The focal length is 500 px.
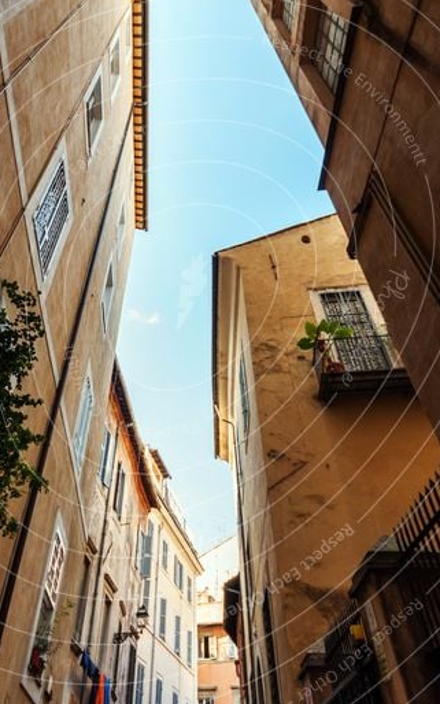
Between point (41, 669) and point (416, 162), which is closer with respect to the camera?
point (416, 162)

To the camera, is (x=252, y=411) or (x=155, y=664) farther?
(x=155, y=664)

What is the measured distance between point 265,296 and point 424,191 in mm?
8979

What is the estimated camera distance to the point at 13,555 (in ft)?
25.1

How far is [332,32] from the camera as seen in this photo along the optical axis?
840 centimetres

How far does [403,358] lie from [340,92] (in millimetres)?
4293

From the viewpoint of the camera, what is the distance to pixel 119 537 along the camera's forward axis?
1828 cm

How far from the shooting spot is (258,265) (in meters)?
15.3

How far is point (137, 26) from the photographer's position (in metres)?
17.6

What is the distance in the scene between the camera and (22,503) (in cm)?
813

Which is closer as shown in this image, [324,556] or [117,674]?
[324,556]

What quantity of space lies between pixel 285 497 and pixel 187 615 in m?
21.5

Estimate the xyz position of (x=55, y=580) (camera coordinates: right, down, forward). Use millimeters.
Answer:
(-3372, 4618, 10306)

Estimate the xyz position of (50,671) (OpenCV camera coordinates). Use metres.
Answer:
(-3.31, 6.16, 9.87)

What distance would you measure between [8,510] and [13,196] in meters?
4.63

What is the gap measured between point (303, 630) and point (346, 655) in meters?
2.04

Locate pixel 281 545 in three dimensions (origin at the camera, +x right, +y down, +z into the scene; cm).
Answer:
(112, 358, 964)

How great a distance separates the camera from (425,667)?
219 inches

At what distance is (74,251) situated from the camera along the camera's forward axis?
35.7 ft

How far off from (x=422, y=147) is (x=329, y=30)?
15.5ft

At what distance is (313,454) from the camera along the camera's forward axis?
10735mm

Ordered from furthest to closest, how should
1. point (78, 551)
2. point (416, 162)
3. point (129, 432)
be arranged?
point (129, 432)
point (78, 551)
point (416, 162)

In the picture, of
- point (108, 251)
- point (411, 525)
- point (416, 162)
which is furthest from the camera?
point (108, 251)
